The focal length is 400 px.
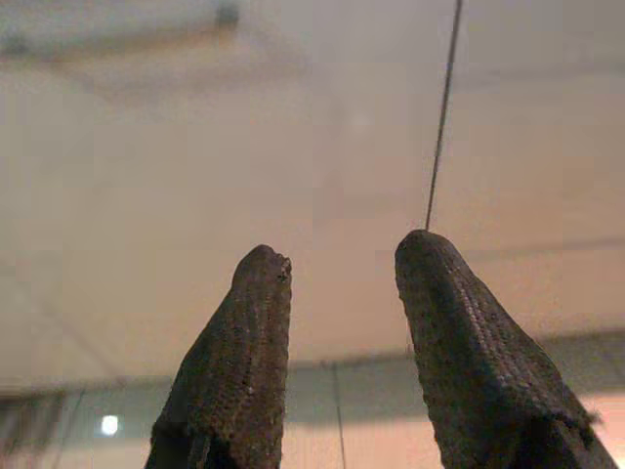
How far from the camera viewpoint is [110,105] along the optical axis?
14.33 inches

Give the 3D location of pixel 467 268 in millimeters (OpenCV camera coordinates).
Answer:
(30, 6, 80)

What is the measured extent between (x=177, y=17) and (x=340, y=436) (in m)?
0.764

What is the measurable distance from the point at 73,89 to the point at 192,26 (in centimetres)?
13.0

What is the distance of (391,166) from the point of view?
0.440 metres

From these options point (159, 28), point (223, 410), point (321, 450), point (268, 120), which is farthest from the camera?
point (321, 450)

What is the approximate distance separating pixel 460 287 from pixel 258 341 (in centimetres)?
3.8

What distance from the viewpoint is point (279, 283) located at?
8.5 centimetres

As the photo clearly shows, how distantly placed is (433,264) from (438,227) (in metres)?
0.444

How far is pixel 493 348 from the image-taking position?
0.062 m

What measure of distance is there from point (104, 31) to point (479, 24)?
1.026 feet

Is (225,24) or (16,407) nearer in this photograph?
(225,24)

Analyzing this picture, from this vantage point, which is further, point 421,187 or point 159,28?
point 421,187

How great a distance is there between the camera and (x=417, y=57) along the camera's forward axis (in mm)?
357

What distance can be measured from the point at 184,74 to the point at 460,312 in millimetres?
347

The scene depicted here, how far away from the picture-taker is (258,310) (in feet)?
0.236

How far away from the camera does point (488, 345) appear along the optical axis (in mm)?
62

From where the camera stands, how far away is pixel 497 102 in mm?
392

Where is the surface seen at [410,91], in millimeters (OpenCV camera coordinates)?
(89, -143, 380)

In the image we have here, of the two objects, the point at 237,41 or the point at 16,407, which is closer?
the point at 237,41

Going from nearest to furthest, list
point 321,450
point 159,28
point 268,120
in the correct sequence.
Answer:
1. point 159,28
2. point 268,120
3. point 321,450

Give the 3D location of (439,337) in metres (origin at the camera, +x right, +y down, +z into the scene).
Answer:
(0.022, 0.017, 0.070)

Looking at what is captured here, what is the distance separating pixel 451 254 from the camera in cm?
8.3
